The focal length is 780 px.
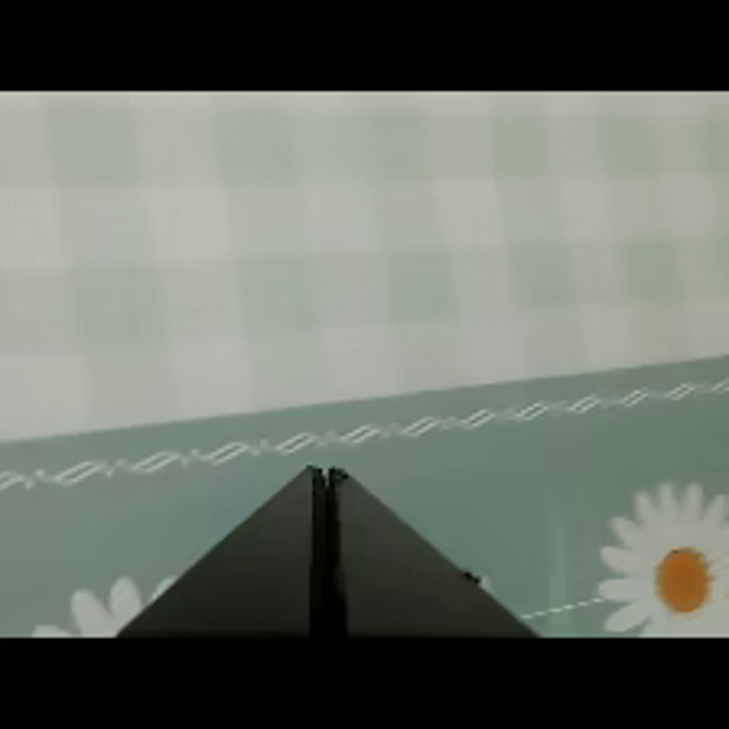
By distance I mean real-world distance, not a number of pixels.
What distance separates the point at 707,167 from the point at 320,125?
0.878 ft

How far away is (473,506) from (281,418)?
0.118 meters

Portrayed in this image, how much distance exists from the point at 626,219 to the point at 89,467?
1.139ft

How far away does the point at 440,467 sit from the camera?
423mm

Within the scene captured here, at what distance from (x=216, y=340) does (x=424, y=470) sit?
130mm

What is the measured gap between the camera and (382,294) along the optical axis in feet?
1.383

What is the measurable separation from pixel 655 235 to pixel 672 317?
52 mm

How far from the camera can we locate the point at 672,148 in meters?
0.504

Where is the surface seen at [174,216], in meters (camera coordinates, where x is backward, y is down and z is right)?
(-0.388, -0.080, -0.082)

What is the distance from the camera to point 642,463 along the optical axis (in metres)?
0.468

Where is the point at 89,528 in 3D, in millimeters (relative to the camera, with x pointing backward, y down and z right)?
(-360, 70, -115)

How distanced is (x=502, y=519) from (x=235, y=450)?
154 millimetres

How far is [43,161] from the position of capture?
1.208 feet

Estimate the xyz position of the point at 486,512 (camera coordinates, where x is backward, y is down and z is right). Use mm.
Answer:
(-429, 74, 80)

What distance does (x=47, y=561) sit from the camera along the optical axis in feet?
1.159

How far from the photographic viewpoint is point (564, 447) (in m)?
0.451

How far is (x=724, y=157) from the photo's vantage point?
0.519 m

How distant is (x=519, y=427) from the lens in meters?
0.442
